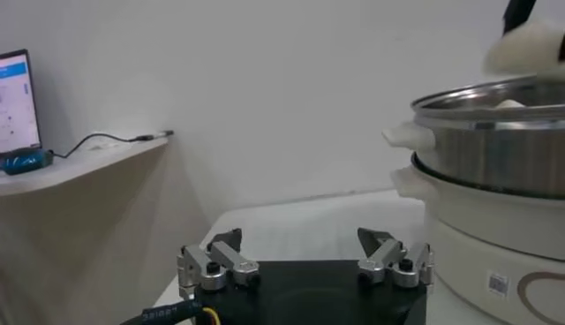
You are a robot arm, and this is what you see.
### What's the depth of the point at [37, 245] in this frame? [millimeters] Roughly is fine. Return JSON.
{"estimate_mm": 933}

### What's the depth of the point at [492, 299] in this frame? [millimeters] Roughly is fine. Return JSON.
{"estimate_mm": 282}

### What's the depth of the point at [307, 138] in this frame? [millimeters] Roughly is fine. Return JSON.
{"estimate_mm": 696}

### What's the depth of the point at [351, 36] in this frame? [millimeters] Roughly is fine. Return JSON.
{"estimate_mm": 611}

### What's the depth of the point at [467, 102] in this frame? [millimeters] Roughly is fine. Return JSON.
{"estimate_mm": 422}

